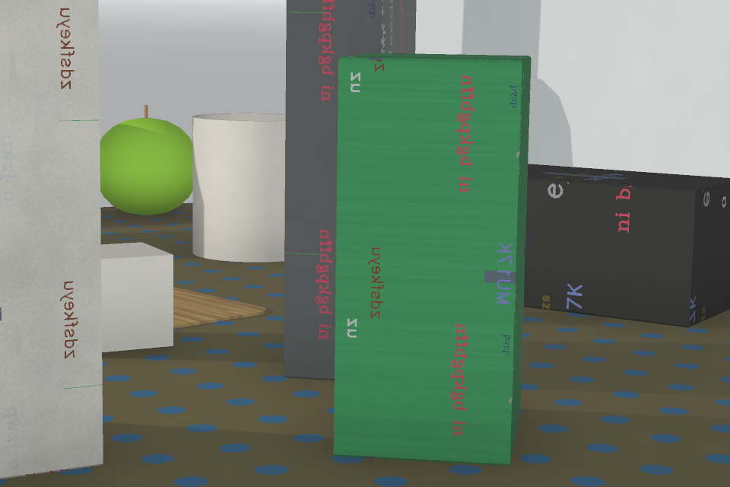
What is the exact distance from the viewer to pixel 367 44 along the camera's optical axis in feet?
2.061

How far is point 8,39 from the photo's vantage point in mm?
486

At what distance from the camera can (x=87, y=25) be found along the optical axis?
1.637 ft

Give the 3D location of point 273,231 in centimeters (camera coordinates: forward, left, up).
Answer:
(96.6, 5.8, 0.8)

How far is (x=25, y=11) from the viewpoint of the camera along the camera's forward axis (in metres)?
0.488

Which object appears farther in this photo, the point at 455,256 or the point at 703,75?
the point at 703,75

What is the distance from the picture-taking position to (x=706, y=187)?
78.3 centimetres

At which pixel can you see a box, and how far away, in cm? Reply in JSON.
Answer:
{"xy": [430, 256], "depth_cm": 52.3}

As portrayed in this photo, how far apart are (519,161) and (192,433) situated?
0.526ft

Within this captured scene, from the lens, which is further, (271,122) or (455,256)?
(271,122)

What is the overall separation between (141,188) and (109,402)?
558 millimetres

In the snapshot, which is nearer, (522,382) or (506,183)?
(506,183)

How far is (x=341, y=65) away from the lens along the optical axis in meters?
0.518

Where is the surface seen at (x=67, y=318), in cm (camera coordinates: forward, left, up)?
(50.9, 10.0, -2.5)

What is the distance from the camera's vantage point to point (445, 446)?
532 millimetres

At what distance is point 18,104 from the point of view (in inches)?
19.33

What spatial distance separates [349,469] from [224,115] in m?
0.536

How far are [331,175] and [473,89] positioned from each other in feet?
0.454
